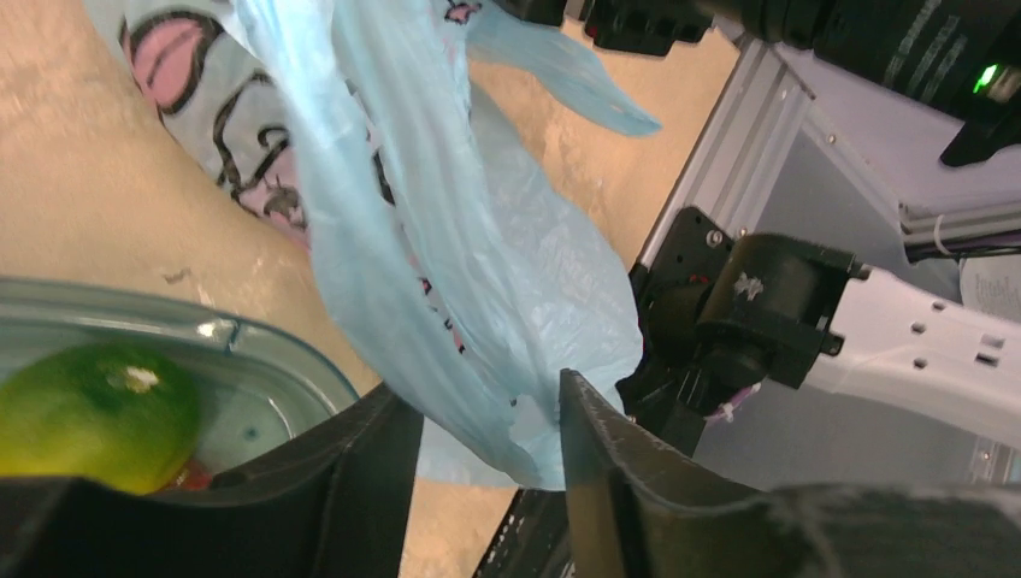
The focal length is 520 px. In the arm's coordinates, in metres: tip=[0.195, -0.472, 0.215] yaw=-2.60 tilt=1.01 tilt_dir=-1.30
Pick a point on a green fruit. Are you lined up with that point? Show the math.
Green fruit: pixel (100, 402)
Going straight down, the gripper lands at: (379, 364)
Offset right in the picture ≈ -0.123 m
Offset up in the picture ≈ -0.015 m
Picture right, in the arm's axes = (cos(yaw), sin(yaw)) = (cos(-2.60), sin(-2.60)) = (-0.857, -0.516)
Picture up, in the arm's axes = (-sin(yaw), cos(yaw)) = (0.516, -0.857)
Move = offset right * picture right + offset up * picture up = -0.123 * (-0.857, -0.516) + (-0.015) * (0.516, -0.857) = (0.098, 0.076) m
New position = tip + move = (0.195, -0.472) + (0.098, 0.076) = (0.293, -0.396) m
Distance to move = sqrt(0.098^2 + 0.076^2) = 0.124 m
Lined up (within 0.02 m)? 0.124 >= 0.02, so no
